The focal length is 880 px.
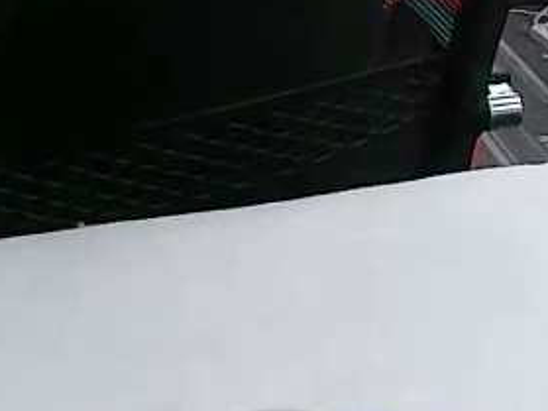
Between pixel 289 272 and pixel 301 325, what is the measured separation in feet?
0.119

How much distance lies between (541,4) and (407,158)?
1.737 m

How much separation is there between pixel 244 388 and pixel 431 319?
0.298ft

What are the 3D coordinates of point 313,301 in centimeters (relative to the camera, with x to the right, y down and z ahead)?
(1.8, 4.4, 40.2)

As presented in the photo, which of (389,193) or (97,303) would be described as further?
(389,193)

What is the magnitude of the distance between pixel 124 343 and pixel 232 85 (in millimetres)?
341

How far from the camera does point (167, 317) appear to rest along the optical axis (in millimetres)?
396

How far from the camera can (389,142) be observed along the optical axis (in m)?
0.761

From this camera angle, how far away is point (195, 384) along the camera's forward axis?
0.361m

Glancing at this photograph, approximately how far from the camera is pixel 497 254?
421 mm

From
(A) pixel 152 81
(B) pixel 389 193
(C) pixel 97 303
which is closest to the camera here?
(C) pixel 97 303

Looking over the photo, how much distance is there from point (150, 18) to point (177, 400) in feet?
1.158

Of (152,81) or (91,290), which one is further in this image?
(152,81)

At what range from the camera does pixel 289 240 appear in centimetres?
43.7

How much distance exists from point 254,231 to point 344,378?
0.354ft

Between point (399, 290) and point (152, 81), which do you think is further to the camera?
point (152, 81)

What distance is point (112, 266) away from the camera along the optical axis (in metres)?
0.425

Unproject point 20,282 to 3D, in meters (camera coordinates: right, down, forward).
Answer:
(-0.118, 0.036, 0.415)

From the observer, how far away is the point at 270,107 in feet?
2.320

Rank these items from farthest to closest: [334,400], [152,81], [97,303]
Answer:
[152,81] → [97,303] → [334,400]

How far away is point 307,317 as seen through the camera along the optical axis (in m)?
0.394

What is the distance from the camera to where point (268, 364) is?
36.9cm

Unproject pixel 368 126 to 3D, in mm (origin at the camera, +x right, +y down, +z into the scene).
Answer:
(79, -65, 744)
